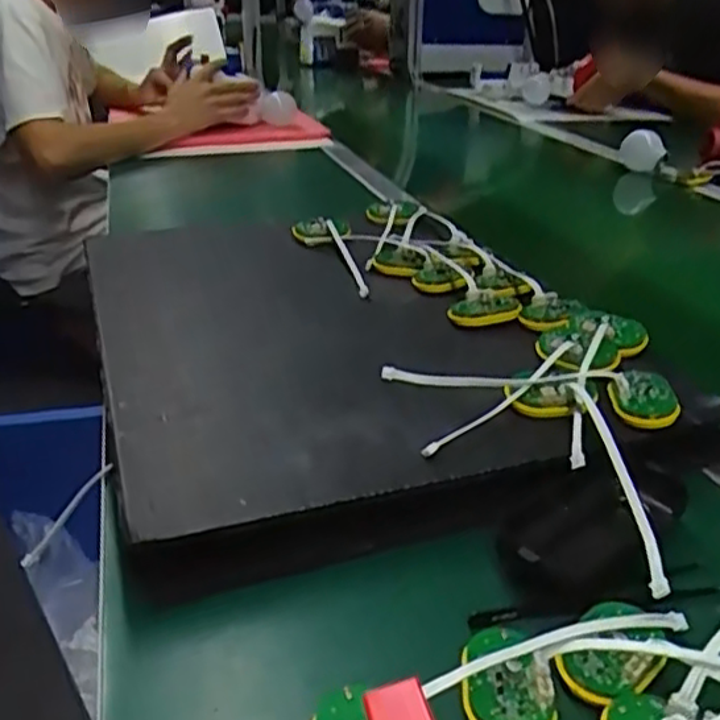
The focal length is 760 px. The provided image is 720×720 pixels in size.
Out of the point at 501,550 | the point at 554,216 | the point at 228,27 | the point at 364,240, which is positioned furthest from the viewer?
the point at 228,27

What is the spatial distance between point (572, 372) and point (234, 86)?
880 millimetres

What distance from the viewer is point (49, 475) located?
0.821 metres

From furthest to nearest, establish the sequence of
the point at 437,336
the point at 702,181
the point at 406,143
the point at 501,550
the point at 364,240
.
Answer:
1. the point at 406,143
2. the point at 702,181
3. the point at 364,240
4. the point at 437,336
5. the point at 501,550

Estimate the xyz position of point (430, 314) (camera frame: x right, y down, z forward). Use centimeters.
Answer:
(5.2, -3.4, 56.5)

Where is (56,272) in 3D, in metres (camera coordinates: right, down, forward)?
(-0.544, -0.157, 1.364)

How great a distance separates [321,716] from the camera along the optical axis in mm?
292

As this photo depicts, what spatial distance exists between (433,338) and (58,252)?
0.985m

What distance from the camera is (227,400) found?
0.452m

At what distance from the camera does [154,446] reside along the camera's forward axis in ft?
1.378

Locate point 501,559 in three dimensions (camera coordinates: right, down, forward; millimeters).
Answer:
(68, 96, 368)

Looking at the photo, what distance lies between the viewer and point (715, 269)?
1123 millimetres

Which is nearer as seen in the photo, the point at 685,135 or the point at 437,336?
the point at 437,336

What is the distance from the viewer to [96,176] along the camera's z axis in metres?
1.314

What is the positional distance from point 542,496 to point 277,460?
14.0 cm

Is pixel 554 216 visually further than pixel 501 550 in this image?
Yes

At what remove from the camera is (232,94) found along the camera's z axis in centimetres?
115.7

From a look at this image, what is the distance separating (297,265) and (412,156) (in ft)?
4.156

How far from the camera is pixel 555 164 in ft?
5.254

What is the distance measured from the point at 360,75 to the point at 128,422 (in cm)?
166.7

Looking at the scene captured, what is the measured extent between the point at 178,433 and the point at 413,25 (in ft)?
4.821

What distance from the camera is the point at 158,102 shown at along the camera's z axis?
1223 mm

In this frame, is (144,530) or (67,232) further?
(67,232)
